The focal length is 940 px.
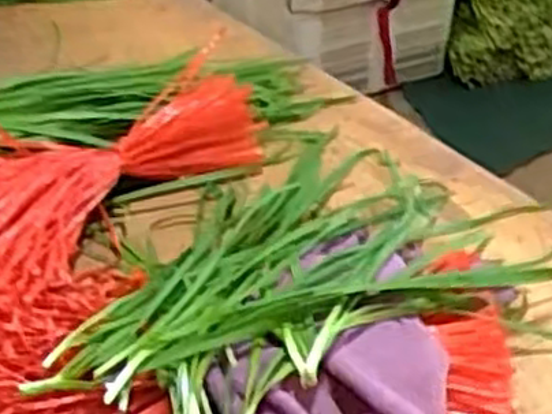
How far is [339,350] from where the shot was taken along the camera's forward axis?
1.888 feet

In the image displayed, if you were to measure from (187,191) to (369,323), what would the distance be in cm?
25.0

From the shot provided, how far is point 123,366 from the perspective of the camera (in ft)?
1.812

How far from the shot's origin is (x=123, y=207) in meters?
0.768

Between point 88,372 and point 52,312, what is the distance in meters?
0.073

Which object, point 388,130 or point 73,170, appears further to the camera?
point 388,130

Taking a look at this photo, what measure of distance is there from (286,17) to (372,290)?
58.21 inches

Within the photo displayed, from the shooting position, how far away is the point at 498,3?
212.5cm

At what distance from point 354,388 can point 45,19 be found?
0.664m

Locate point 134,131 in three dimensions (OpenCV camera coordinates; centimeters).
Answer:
(-11.8, -6.3, 78.4)

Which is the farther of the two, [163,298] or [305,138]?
[305,138]

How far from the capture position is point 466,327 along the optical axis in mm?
622

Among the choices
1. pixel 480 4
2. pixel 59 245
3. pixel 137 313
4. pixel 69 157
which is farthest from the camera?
pixel 480 4

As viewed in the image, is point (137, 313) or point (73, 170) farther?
point (73, 170)

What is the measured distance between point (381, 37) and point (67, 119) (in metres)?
1.401

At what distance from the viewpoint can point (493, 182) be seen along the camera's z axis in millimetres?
822

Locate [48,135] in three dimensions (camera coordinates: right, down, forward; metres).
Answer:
(-0.189, -0.059, 0.781)

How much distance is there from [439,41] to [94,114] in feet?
4.981

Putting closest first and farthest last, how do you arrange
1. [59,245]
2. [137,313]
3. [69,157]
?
1. [137,313]
2. [59,245]
3. [69,157]

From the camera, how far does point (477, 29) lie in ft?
7.122

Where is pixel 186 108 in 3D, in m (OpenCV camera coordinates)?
(-0.076, -0.083, 0.796)

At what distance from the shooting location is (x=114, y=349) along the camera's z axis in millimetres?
575

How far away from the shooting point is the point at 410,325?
60.8 centimetres
